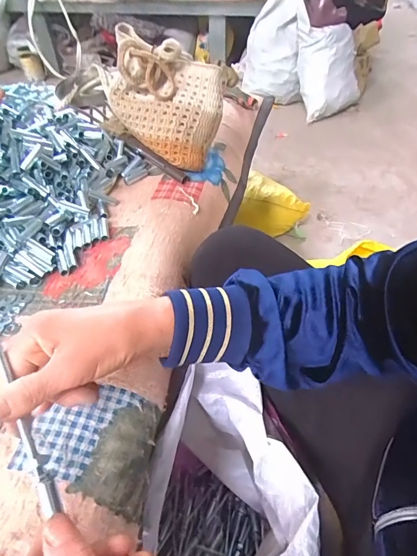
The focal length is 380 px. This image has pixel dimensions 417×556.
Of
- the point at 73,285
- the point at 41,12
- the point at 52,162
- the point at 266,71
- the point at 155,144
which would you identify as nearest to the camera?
the point at 73,285

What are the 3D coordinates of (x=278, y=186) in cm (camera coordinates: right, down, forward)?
(24.4, -32.0, 132.7)

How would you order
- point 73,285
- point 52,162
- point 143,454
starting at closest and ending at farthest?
point 143,454 → point 73,285 → point 52,162

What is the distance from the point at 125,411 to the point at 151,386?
0.133 ft

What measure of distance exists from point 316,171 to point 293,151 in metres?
0.25

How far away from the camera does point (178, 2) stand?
2035mm

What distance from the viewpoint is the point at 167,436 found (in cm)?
39.3

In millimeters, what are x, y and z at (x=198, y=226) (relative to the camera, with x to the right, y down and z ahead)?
(-15, -76, 564)

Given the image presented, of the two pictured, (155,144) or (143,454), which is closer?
(143,454)

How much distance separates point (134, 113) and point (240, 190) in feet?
0.75

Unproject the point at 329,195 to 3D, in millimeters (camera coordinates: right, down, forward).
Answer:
(509, -347, 1590)

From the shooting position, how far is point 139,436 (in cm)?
34.1

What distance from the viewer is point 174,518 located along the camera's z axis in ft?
2.19

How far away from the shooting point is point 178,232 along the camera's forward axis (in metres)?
0.52

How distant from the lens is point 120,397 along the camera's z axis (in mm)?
351

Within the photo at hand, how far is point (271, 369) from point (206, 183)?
1.266 ft

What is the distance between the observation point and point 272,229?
50.49 inches

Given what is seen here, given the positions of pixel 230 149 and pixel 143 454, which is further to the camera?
pixel 230 149

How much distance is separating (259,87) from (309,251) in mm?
1224

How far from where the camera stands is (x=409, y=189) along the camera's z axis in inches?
60.96

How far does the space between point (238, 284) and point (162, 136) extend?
381 millimetres

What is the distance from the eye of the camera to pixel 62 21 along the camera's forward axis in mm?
2346

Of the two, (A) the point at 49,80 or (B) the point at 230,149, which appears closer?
(B) the point at 230,149
